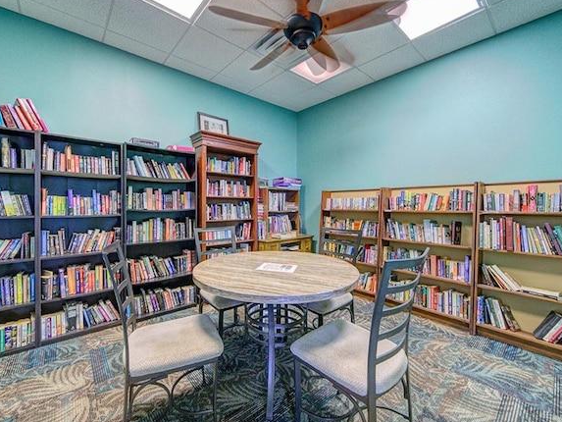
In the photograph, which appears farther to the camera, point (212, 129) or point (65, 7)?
point (212, 129)

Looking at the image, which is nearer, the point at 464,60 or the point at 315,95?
the point at 464,60

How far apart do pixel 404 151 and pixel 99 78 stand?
144 inches

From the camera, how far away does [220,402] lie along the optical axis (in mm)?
1572

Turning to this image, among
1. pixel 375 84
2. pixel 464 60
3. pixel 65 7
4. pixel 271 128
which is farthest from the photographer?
pixel 271 128

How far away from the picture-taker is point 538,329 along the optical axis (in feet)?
7.35

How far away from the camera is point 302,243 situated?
4.02 metres

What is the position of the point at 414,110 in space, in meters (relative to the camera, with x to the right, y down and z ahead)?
(1.65, -1.26, 3.17)

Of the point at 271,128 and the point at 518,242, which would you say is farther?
the point at 271,128

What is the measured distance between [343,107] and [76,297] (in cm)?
413

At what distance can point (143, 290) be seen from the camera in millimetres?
2729

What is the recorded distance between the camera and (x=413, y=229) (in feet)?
9.82

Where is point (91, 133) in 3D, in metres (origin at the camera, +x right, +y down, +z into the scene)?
(-2.03, -0.83, 2.58)

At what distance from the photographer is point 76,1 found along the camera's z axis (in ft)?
6.71

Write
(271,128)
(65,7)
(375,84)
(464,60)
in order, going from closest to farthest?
1. (65,7)
2. (464,60)
3. (375,84)
4. (271,128)

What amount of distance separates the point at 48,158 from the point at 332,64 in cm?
310

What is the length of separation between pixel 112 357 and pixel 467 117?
4.12m

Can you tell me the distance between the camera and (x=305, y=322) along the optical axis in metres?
1.91

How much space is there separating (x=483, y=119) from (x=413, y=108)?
29.4 inches

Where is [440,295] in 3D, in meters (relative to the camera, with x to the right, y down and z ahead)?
(1.69, 0.90, 2.74)

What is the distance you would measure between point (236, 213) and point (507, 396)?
2.98 m

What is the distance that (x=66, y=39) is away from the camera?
7.87 ft

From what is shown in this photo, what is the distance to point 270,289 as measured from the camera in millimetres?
1317
